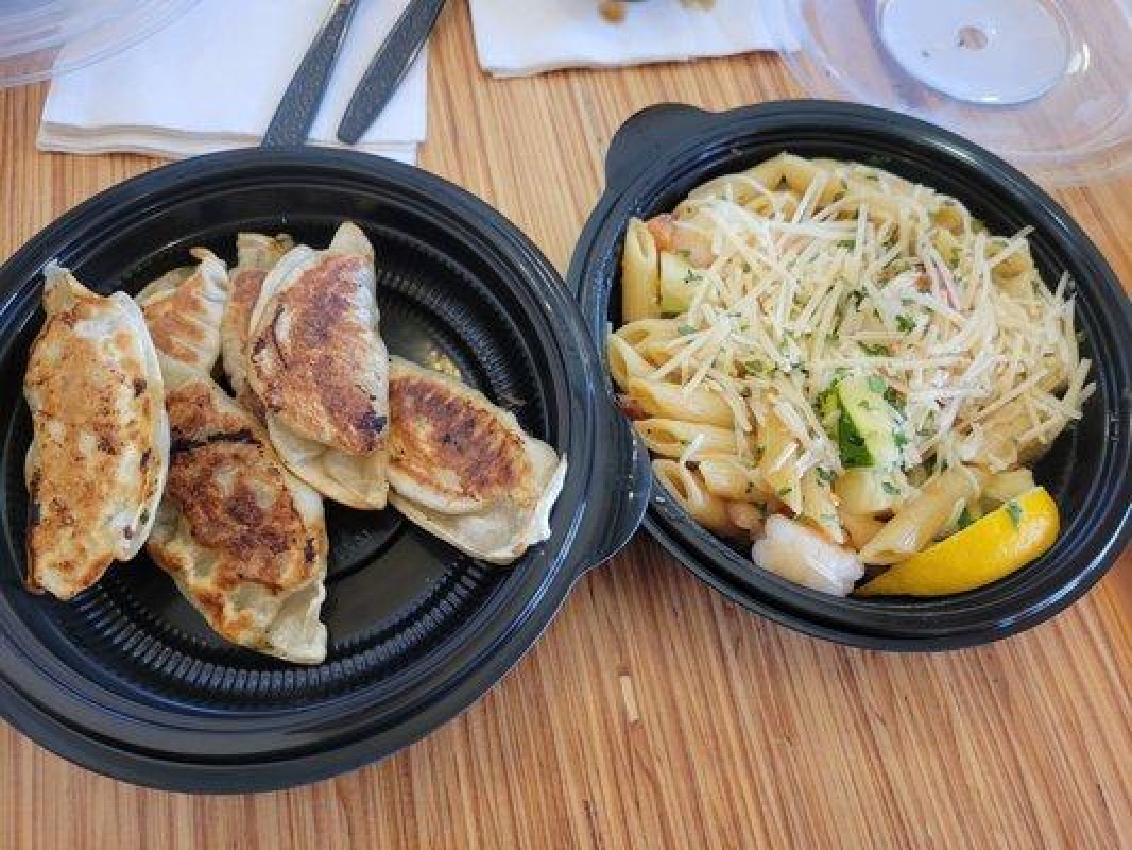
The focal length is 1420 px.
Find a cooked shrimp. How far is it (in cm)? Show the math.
Pixel: (805, 557)
Edges: (761, 538), (856, 579)
Apparent size = sqrt((856 - 761)^2 + (579 - 538)^2) = 103 px
Actual size ≈ 3.3 cm
Depth = focal length * actual size / apparent size = 1420 * 3.3 / 103 = 45.5 cm
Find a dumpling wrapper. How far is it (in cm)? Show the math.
Pixel: (92, 436)
Edges: (83, 589), (96, 296)
Apparent size = sqrt((96 - 83)^2 + (589 - 296)^2) = 293 px
Actual size ≈ 8.4 cm
Depth = focal length * actual size / apparent size = 1420 * 8.4 / 293 = 40.7 cm
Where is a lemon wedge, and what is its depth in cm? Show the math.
Pixel: (975, 551)
Edges: (859, 596), (1056, 513)
Apparent size = sqrt((1056 - 859)^2 + (596 - 513)^2) = 214 px
Actual size ≈ 6.7 cm
Depth = focal length * actual size / apparent size = 1420 * 6.7 / 214 = 44.5 cm
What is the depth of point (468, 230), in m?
0.452
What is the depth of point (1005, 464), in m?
0.477
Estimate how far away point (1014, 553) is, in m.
0.444
